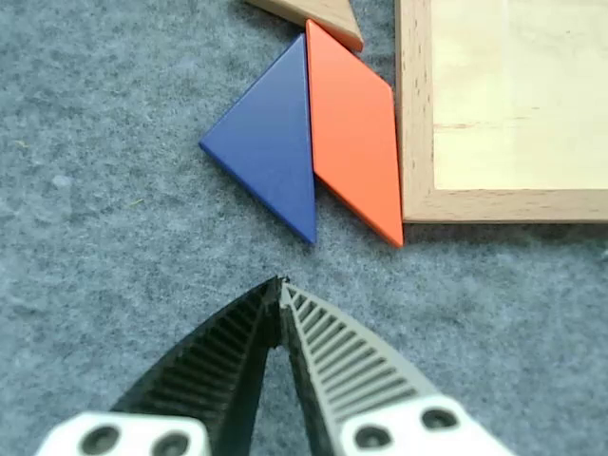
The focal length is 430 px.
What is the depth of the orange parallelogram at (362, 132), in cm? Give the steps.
Physical size ~ 2.5 cm
Edges: (311, 136), (395, 130)
Size in the image = sqrt((395 - 311)**2 + (136 - 130)**2) = 84 px
Distance = focal length * physical size / size in the image = 430 * 2.5 / 84 = 12.8 cm
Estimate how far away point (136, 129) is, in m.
0.14
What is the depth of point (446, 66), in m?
0.14
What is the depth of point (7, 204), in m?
0.14
